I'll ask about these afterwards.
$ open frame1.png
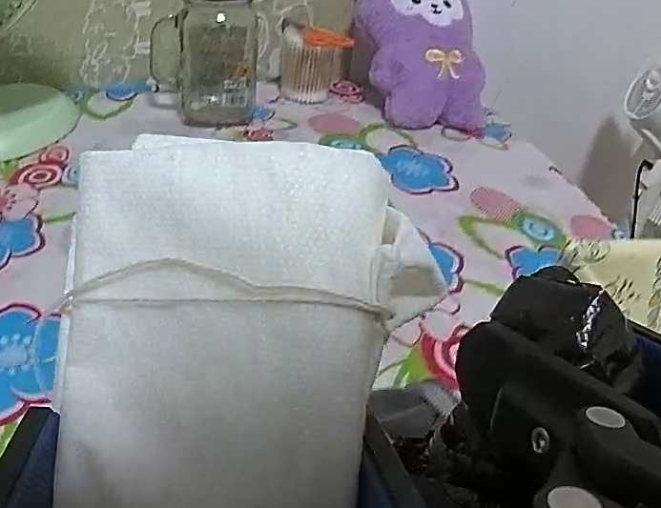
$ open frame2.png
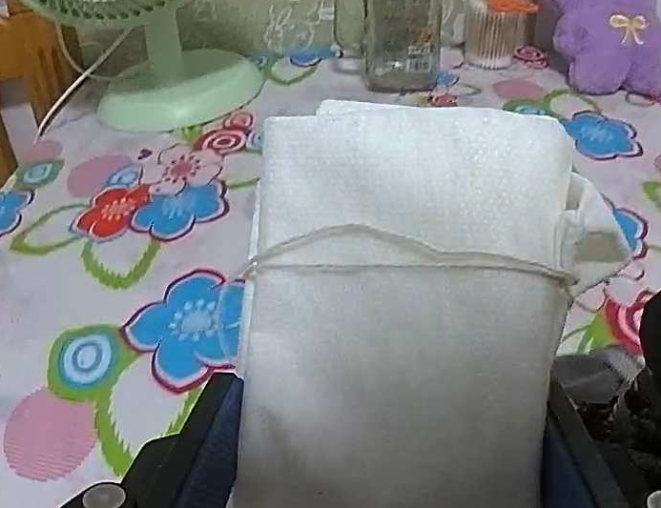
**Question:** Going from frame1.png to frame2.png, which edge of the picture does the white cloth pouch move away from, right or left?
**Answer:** left

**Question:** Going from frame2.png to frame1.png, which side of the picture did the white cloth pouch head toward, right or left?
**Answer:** left

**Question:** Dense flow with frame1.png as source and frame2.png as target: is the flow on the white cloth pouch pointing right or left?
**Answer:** right

